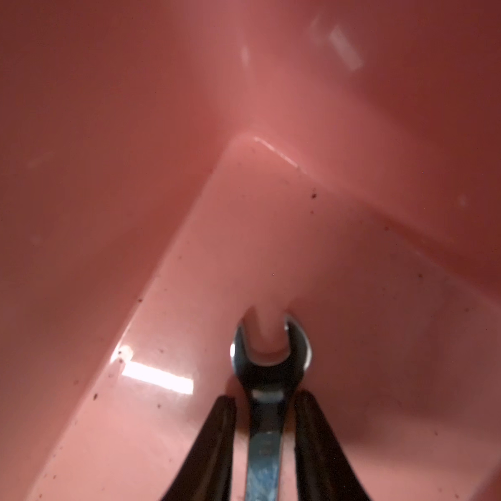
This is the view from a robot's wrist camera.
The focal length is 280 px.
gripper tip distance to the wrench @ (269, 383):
1.1cm
